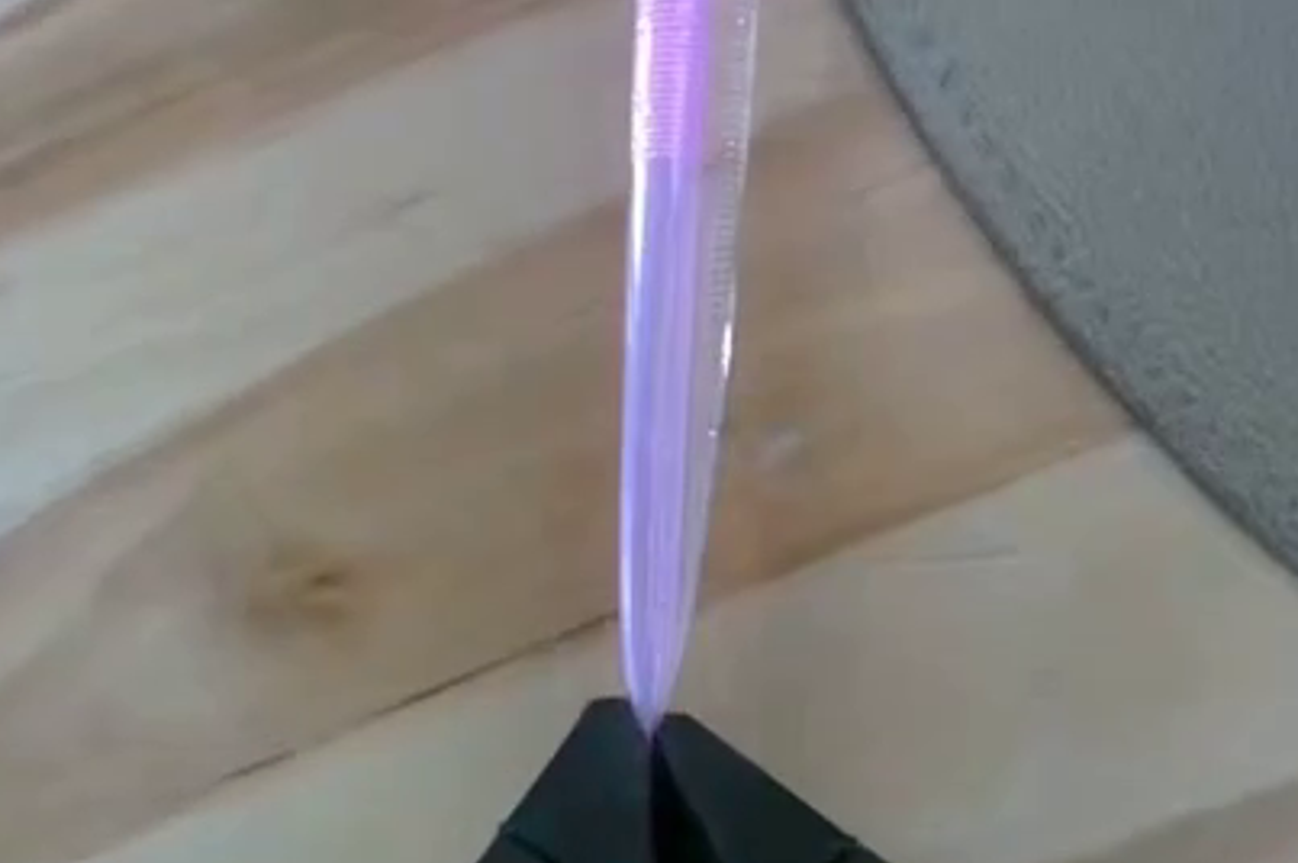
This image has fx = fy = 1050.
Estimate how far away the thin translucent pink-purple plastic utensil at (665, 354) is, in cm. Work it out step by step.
Physical span ≈ 1.0 cm
Opposite edges: (630, 352), (729, 359)
Span in pixels = √((729 − 630)² + (359 − 352)²) = 99 px
Depth = focal length × physical span / span in pixels = 1050 × 1.0 / 99 = 10.6 cm
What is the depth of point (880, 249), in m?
0.10
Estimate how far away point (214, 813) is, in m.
0.13
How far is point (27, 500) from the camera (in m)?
0.12
